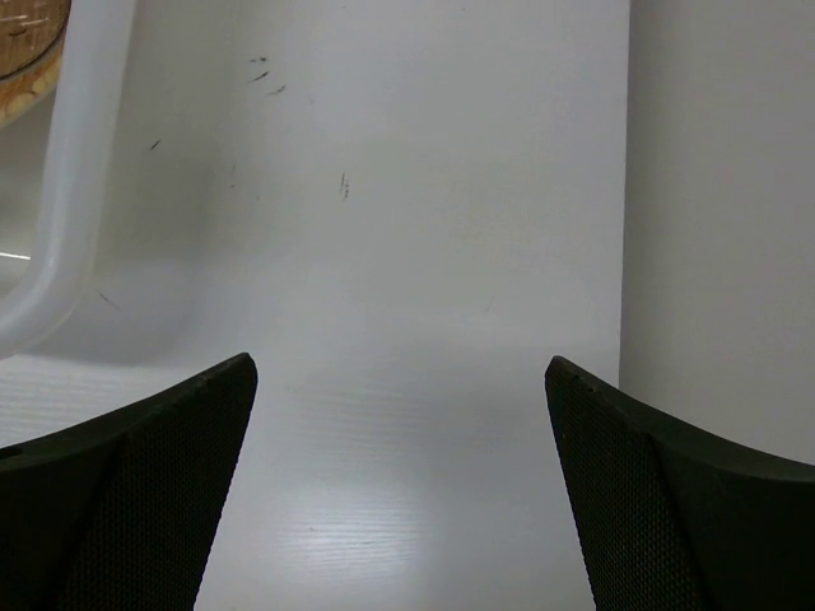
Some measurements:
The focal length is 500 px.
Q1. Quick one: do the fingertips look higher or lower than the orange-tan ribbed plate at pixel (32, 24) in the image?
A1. Lower.

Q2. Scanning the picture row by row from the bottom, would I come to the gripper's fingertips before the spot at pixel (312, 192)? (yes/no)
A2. Yes.

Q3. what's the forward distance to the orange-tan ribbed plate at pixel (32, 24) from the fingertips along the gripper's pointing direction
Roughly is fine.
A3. 20cm.

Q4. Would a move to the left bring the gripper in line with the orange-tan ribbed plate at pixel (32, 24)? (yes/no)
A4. Yes.

